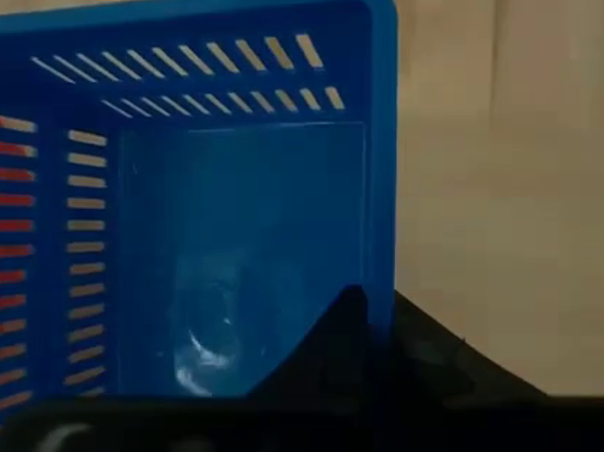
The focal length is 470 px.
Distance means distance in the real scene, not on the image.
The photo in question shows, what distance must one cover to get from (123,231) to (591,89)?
0.821 ft

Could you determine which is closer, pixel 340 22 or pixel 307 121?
pixel 340 22

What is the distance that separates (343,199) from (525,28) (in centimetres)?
18.6

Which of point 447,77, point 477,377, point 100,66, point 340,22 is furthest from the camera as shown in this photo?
point 447,77

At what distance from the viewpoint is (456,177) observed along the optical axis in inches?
9.36

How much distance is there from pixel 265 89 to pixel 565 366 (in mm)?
195

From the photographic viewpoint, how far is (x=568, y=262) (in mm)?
230

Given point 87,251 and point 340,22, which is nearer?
point 340,22

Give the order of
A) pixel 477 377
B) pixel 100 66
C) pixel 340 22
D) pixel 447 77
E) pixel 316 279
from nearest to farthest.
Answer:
1. pixel 477 377
2. pixel 340 22
3. pixel 100 66
4. pixel 316 279
5. pixel 447 77

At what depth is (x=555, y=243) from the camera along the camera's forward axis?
0.232 m

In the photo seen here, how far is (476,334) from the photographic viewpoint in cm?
22.2

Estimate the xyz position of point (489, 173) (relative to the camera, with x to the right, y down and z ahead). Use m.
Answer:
(0.098, -0.027, 0.239)

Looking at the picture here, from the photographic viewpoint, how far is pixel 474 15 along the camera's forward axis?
256 millimetres

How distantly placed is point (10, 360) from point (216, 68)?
101 millimetres

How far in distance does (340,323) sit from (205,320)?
0.088 m

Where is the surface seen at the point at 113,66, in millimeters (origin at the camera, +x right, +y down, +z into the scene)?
(-50, -43, 128)

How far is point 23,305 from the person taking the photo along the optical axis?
0.458ft

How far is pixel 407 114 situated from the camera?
0.800 ft

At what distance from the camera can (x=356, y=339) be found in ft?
0.253

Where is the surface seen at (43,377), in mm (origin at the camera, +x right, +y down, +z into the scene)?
(-78, 46, 145)

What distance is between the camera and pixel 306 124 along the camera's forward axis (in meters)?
0.154

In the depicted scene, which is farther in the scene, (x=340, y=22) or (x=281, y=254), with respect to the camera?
(x=281, y=254)

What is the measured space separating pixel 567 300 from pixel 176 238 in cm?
19.0
